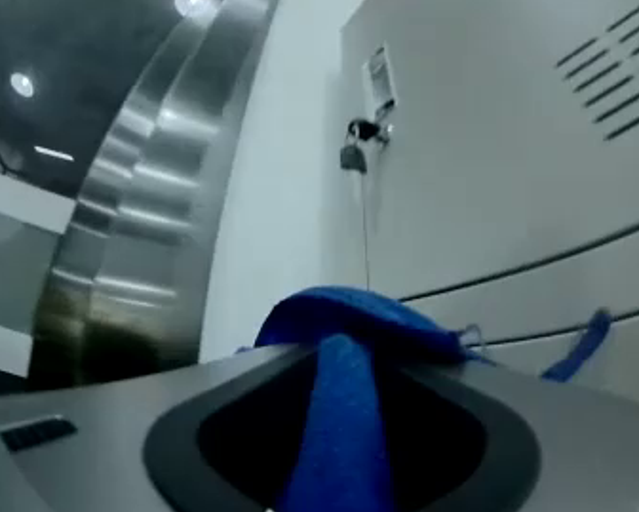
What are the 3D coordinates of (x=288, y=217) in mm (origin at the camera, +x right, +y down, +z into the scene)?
(-31, -37, 280)

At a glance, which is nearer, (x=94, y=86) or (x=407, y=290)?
(x=407, y=290)

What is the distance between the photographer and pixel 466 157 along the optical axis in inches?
6.34

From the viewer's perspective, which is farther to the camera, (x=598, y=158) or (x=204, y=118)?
(x=204, y=118)

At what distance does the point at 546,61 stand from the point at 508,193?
0.277 feet

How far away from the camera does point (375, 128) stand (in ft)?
0.744

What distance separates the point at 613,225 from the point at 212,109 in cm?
32.2

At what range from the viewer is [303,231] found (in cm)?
28.4

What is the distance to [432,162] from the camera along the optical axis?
7.33 inches

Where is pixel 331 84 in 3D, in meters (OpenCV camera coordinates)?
(0.015, -0.244, 0.364)

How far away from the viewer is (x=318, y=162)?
1.038ft

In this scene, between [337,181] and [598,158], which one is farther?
[337,181]

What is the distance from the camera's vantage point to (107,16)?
43.2cm

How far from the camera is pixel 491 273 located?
0.461 feet

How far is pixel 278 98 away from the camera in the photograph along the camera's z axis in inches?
12.12

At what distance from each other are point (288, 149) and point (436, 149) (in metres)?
0.171

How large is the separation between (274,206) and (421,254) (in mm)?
151

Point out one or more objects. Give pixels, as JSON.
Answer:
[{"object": "cloth", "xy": [341, 444]}]
